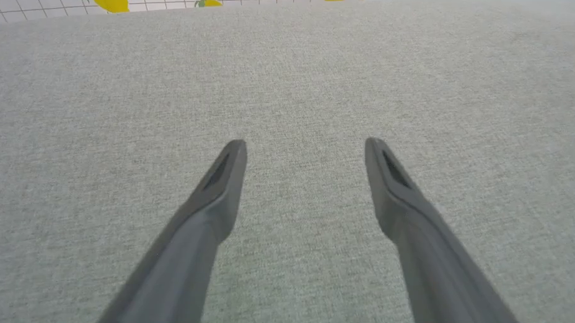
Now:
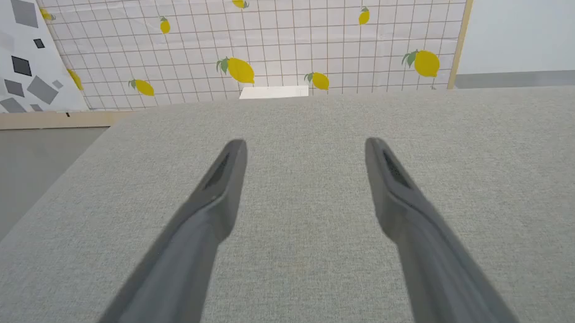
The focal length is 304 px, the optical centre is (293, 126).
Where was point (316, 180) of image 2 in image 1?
[147, 108]
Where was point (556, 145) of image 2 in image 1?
[463, 49]
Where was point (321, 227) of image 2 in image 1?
[137, 177]
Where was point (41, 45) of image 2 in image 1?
out of view
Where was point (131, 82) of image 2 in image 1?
out of view
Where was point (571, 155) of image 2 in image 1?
[480, 58]
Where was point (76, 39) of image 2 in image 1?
out of view
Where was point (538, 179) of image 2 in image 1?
[445, 86]
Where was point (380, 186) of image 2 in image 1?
on the gripper
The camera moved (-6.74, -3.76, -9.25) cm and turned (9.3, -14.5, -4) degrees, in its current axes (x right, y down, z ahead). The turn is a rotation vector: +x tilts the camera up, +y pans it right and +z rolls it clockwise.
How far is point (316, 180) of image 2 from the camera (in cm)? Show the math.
Same point in image 1: (147, 108)
Lens distortion: small
With the camera's turn undone = (147, 108) rotated by (-9.3, 14.5, 4) degrees = (233, 150)
Disparity in x = 233 - 316 = -83 px
Pixels from centre = 233 - 293 = -60 px
Depth = (focal length · move right - pixels from centre · move ahead) / disparity = (304 · (-6.74) - (-60) · (-9.25)) / (-83) = (-2048.96 - 555) / (-83) = -2603.96 / (-83) = 31.4 cm
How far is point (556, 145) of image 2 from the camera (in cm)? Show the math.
Same point in image 1: (463, 49)
Lens distortion: too large to triangulate
Depth ≈ 32.8 cm
